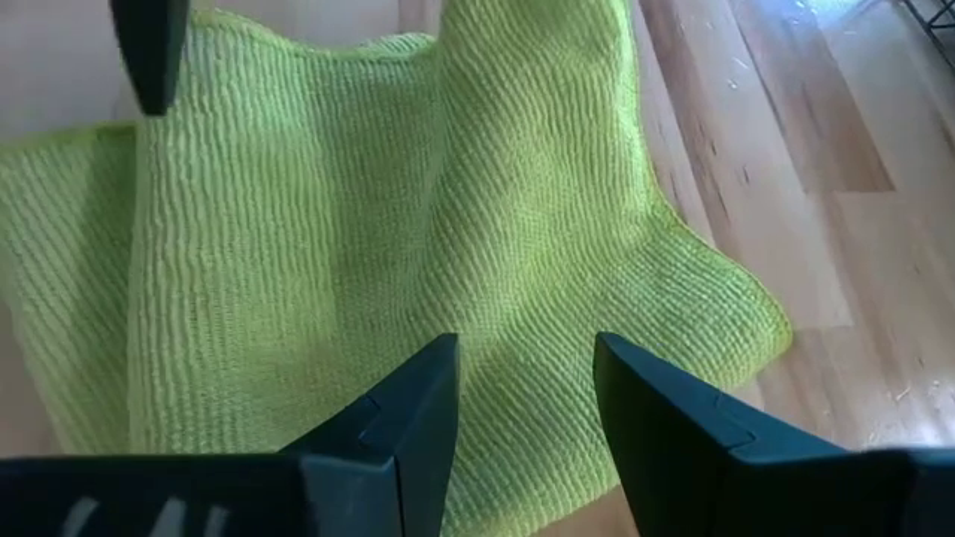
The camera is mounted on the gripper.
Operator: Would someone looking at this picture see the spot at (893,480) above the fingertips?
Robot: no
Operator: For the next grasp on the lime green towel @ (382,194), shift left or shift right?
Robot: left
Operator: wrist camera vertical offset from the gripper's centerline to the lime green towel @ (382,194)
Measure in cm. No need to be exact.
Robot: up 3
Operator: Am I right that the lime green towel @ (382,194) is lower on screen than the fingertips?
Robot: no
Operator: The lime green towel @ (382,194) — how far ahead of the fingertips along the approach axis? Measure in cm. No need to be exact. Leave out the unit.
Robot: 4
